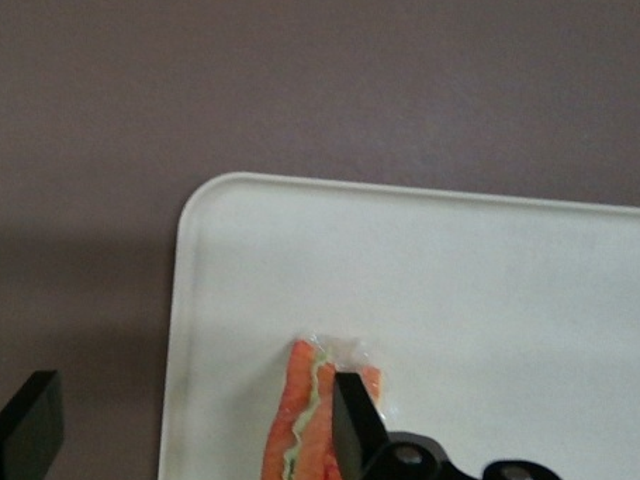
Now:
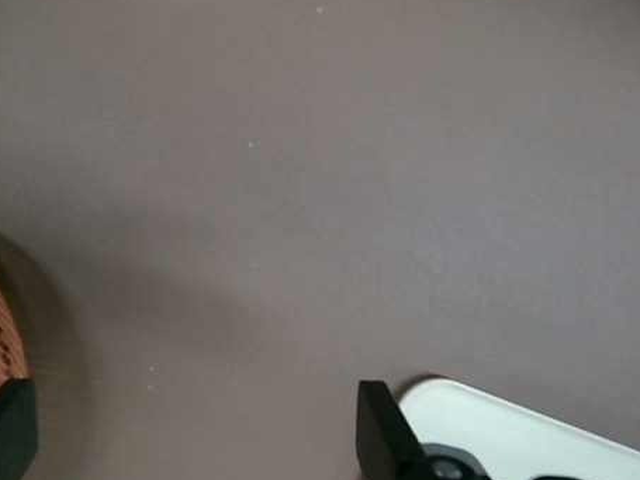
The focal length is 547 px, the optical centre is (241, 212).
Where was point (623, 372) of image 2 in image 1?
[460, 107]
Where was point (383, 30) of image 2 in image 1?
out of view
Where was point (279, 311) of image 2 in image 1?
[3, 155]
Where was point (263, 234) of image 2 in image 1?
out of view
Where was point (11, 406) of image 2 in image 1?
on the gripper
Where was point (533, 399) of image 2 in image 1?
[355, 174]
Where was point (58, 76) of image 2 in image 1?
out of view
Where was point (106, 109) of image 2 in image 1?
out of view
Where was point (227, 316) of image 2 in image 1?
out of view
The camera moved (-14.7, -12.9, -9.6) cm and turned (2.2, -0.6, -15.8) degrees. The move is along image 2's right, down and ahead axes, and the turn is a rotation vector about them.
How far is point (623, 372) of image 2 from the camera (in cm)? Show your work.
In image 1: (460, 107)
Lens distortion: small
Corrected for the turn = (460, 107) rotated by (-2.2, 0.6, 15.8) degrees = (483, 192)
Disparity in y = 192 - 372 = -180 px
Pixels from centre = 192 - 212 = -20 px
Depth = (focal length * move down - pixels from centre * move ahead) / disparity = (547 * (-12.9) - (-20) * (-9.6)) / (-180) = (-7056.3 - 192) / (-180) = -7248.3 / (-180) = 40.3 cm
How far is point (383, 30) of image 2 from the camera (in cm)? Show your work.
In image 1: out of view, so can't triangulate
Depth by eye ≈ 40.5 cm
